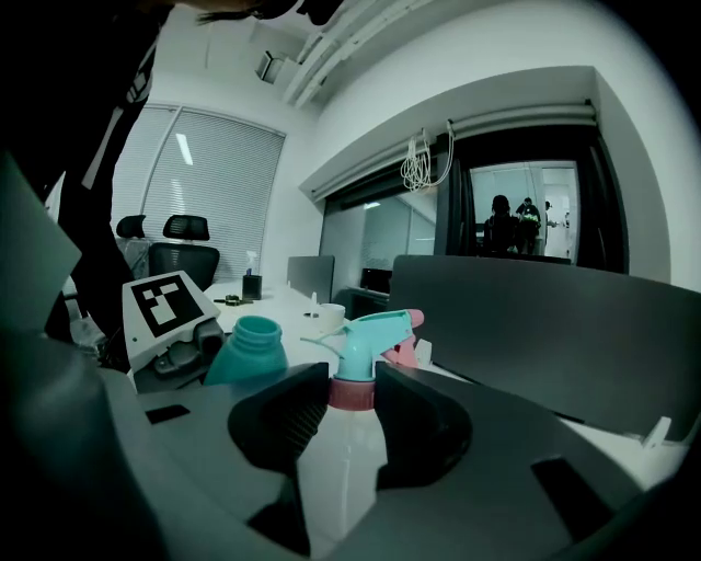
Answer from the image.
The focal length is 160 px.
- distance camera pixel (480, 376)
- about 0.246 m
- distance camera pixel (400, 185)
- about 1.167 m
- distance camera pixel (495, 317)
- about 0.238 m
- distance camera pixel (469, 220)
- about 0.752 m
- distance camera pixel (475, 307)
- about 0.268 m
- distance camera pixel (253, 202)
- about 1.339 m
